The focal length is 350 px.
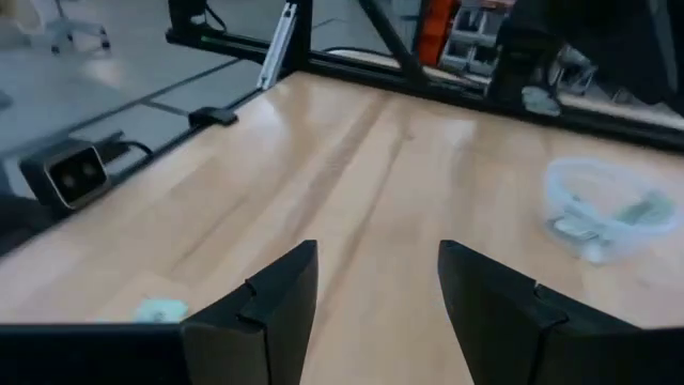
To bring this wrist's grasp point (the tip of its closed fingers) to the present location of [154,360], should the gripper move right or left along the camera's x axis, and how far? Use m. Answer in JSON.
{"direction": "left", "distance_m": 0.031}

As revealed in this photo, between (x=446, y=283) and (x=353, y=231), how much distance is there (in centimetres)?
21.1

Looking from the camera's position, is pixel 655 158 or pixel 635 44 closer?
pixel 635 44

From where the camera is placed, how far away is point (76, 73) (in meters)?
2.567

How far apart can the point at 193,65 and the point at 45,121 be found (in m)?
1.202

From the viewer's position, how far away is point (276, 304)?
0.066m

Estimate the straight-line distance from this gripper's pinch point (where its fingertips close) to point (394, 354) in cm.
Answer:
14.5

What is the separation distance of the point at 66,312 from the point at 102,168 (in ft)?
0.434

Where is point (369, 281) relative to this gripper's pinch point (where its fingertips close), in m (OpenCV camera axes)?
(0.010, 0.048, 0.159)

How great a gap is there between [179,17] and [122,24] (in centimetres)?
360.3

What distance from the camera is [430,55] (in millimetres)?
2423

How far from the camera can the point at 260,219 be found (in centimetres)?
31.0

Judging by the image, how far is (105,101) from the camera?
228.6 centimetres

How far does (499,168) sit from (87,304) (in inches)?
16.68

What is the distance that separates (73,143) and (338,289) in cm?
24.4

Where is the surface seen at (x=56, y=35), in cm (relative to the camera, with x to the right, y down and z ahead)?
(-241.3, -134.1, 291.2)

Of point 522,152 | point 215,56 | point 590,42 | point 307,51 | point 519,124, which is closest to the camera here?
point 590,42

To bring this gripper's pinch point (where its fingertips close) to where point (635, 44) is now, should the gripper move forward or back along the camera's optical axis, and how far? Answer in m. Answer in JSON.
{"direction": "forward", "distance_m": 0.055}

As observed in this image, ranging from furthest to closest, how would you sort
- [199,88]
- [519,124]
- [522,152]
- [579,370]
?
[199,88]
[519,124]
[522,152]
[579,370]

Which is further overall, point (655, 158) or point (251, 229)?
point (655, 158)

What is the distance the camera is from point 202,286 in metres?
0.250

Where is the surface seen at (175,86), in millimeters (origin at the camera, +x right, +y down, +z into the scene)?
(-1225, -801, 2546)

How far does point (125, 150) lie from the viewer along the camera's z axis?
1.105ft

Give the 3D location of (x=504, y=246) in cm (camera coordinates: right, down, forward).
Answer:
(14.7, 4.6, 31.5)

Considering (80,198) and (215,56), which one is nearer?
(80,198)

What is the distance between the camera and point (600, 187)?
41.3cm

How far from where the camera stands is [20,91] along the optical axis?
2.262 metres
